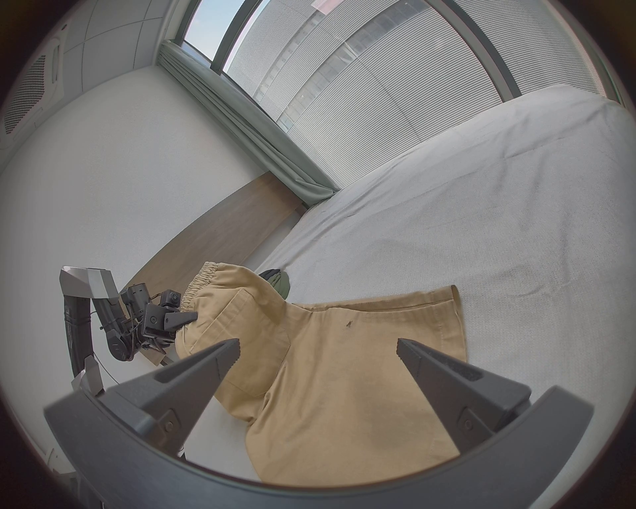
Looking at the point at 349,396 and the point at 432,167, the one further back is the point at 432,167.
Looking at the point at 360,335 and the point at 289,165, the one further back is the point at 289,165.
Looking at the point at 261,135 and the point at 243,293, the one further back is the point at 261,135.
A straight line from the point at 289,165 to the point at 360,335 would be 49.5 inches long.
